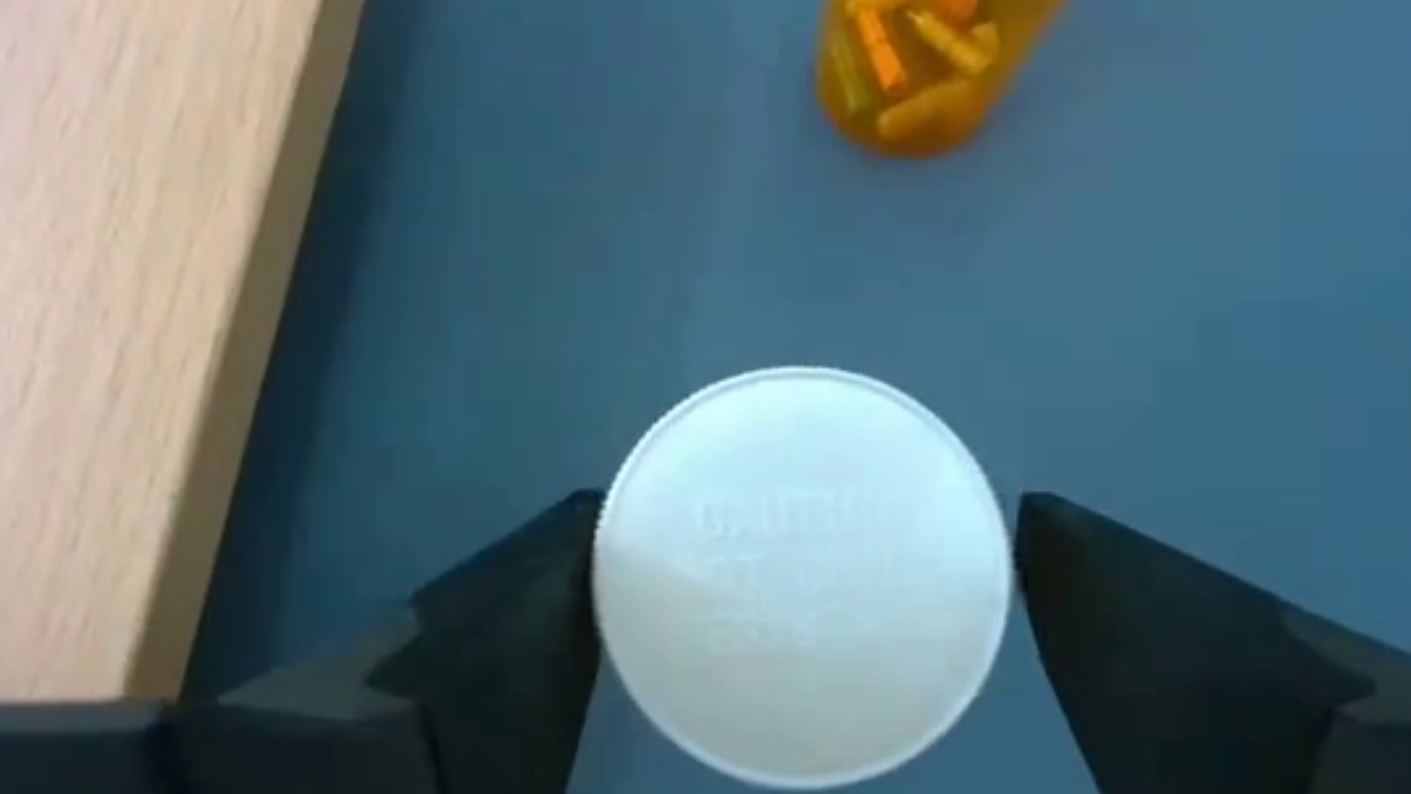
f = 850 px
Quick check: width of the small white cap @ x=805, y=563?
4.1 centimeters or so.
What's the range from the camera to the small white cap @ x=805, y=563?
I'd say 8.3 centimeters.
